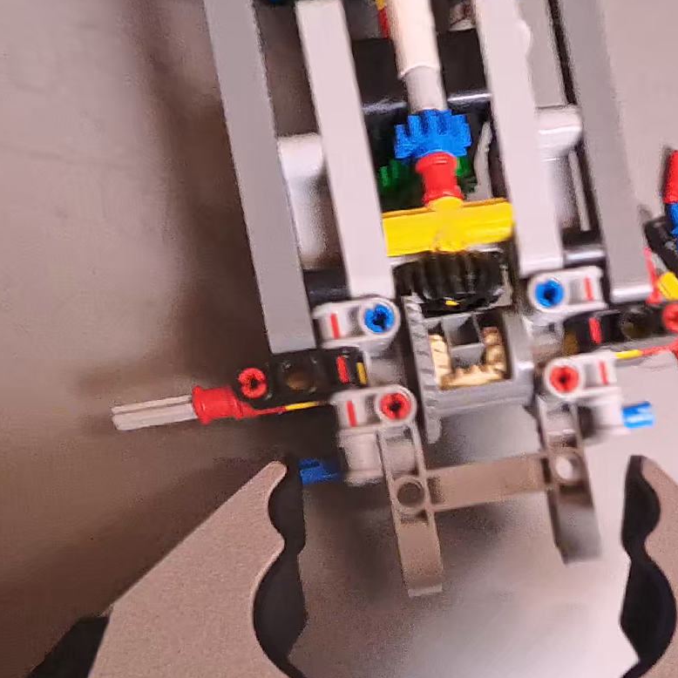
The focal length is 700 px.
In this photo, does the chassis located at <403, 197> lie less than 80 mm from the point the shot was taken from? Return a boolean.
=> False
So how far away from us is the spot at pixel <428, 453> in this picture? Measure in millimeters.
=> Around 166 mm
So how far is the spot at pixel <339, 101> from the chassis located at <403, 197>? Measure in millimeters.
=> Around 19 mm
